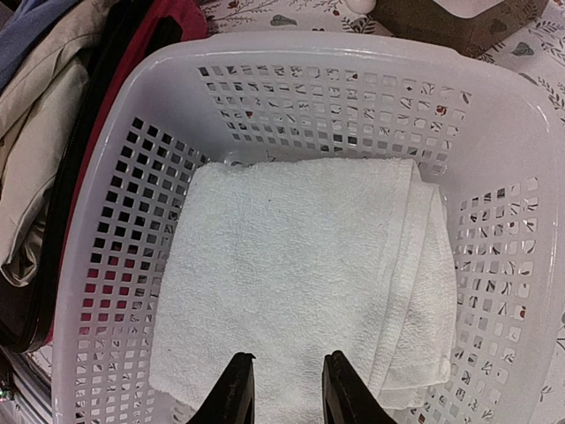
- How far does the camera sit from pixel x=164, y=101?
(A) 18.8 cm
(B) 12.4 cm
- (A)
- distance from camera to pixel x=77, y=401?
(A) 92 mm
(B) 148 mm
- (B)
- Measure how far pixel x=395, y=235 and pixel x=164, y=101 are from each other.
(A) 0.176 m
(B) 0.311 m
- (A)
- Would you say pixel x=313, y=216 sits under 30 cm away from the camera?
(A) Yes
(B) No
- (A)
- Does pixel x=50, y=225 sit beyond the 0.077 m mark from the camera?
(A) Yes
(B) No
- (A)
